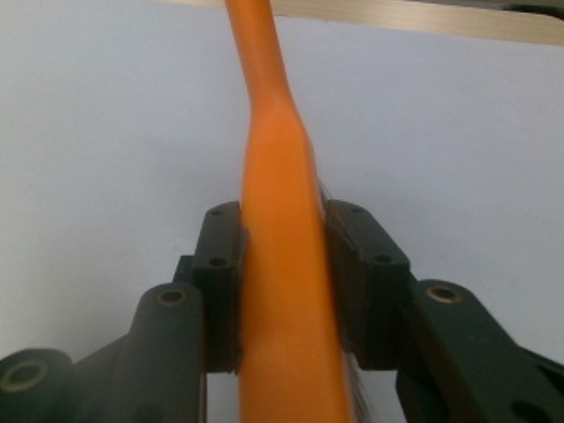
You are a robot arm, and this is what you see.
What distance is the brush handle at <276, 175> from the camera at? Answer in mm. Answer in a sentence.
From where the picture was taken, the brush handle at <276, 175> is about 112mm away.
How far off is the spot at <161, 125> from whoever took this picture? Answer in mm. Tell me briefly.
Measured from the camera, the spot at <161, 125> is 227mm away.
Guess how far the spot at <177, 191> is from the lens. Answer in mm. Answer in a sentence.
From where the picture was taken, the spot at <177, 191> is about 196mm away.
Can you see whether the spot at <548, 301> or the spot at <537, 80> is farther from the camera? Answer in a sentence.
Out of the spot at <548, 301> and the spot at <537, 80>, the one further from the camera is the spot at <537, 80>.
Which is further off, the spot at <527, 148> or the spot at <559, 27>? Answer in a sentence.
Between the spot at <527, 148> and the spot at <559, 27>, the one lying at greater depth is the spot at <559, 27>.
